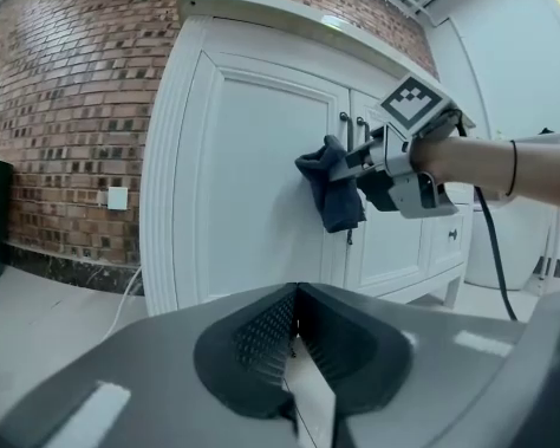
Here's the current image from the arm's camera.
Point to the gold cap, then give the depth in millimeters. gold cap not visible
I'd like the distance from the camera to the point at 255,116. 248 mm
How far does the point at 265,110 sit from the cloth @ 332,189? 166 mm
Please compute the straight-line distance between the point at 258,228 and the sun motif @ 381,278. not in view
